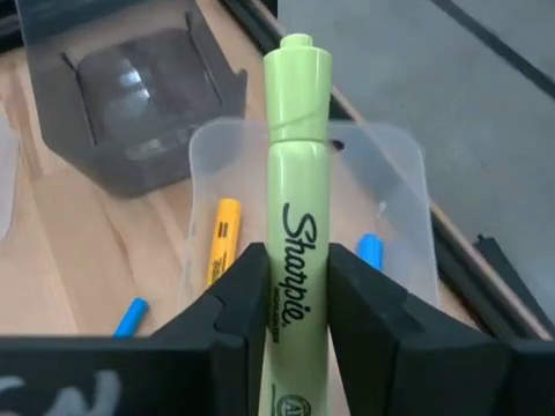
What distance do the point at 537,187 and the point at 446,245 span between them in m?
1.242

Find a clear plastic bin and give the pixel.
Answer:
[398, 220]

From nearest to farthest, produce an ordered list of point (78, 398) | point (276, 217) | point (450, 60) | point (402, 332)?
point (78, 398)
point (402, 332)
point (276, 217)
point (450, 60)

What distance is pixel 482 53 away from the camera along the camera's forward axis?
5.026 ft

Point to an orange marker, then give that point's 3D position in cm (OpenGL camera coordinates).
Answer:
(222, 236), at (-4.0, -2.0, -26.8)

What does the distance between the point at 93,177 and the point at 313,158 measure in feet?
0.713

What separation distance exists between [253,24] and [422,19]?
1535 millimetres

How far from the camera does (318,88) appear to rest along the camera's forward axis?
9.6cm

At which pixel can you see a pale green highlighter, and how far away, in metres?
(296, 197), 0.093 metres

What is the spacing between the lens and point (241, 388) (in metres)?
0.058

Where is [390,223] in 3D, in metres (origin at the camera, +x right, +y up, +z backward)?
(0.085, -0.012, -0.289)

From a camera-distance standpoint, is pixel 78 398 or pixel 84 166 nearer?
pixel 78 398

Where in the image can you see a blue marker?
(369, 251)

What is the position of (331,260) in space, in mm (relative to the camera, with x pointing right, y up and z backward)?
(13, -13, -95)

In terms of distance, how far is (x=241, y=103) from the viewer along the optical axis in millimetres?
259

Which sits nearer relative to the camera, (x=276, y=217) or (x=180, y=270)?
(x=276, y=217)

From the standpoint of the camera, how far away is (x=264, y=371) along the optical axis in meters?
0.097

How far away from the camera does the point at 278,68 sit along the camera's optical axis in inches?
3.73

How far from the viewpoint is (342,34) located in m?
1.568

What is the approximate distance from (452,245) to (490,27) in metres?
1.724

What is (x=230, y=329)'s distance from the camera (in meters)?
0.061
